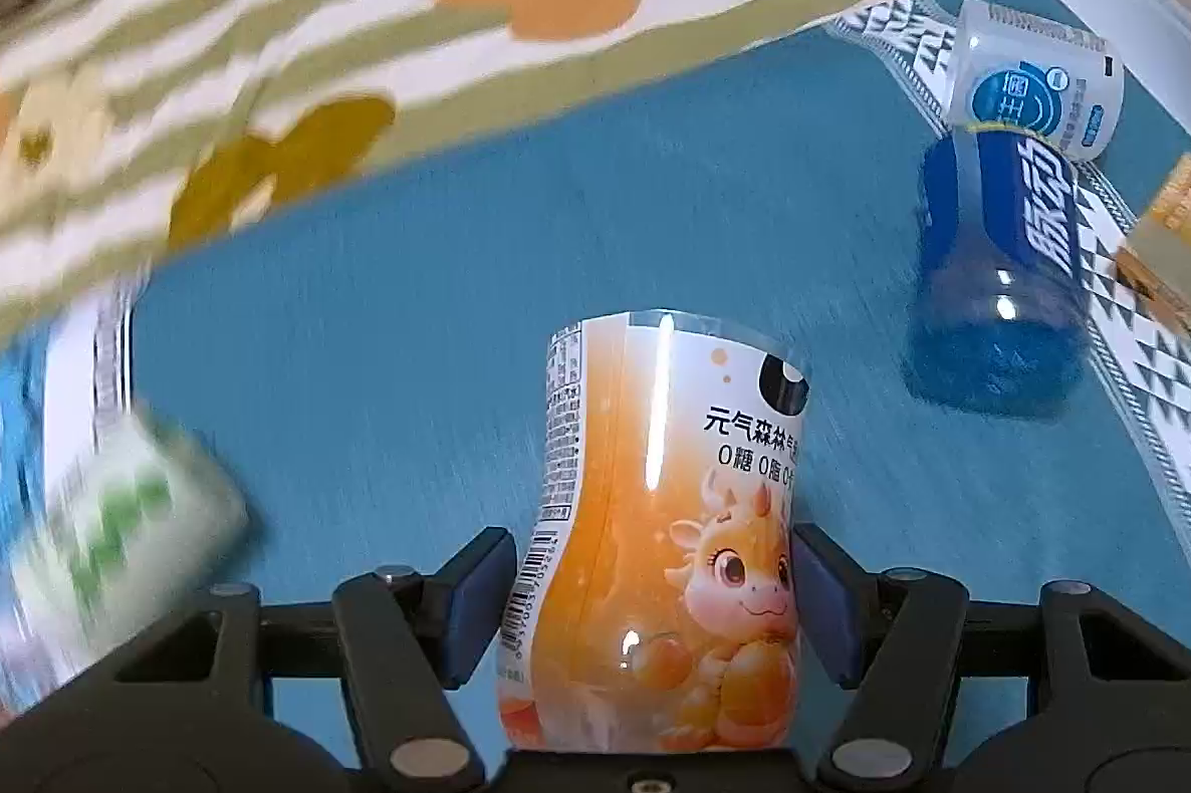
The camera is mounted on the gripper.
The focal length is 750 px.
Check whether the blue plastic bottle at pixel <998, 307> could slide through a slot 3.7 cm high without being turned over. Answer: No
